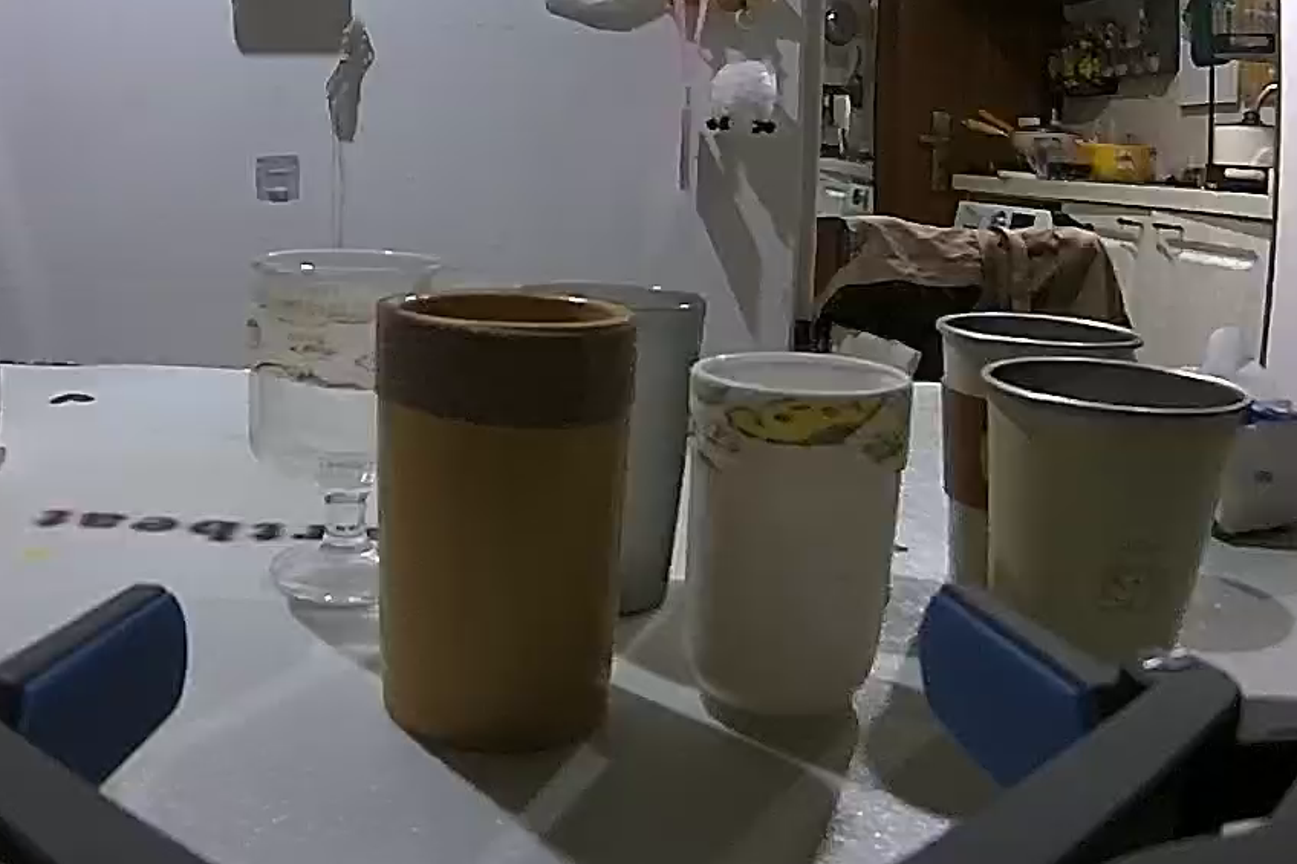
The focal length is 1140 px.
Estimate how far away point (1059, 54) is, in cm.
340.5
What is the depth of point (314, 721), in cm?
30.7
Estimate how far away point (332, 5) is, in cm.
134.4
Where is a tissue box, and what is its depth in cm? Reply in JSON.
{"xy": [1282, 476], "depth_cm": 45.9}
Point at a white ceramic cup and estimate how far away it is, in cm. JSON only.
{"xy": [797, 441], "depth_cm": 29.4}
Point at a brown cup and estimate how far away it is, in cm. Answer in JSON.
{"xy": [500, 393], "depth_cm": 28.0}
